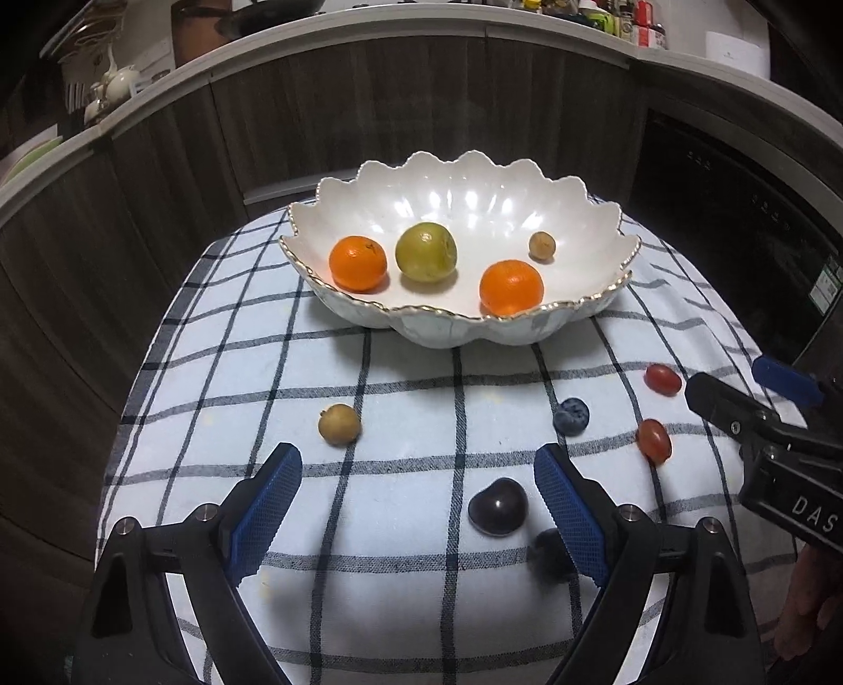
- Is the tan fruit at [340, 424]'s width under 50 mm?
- Yep
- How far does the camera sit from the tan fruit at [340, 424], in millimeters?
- 169 mm
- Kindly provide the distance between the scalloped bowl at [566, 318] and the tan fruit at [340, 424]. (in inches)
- 5.3 in
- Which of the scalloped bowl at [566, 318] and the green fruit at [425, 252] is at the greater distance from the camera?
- The green fruit
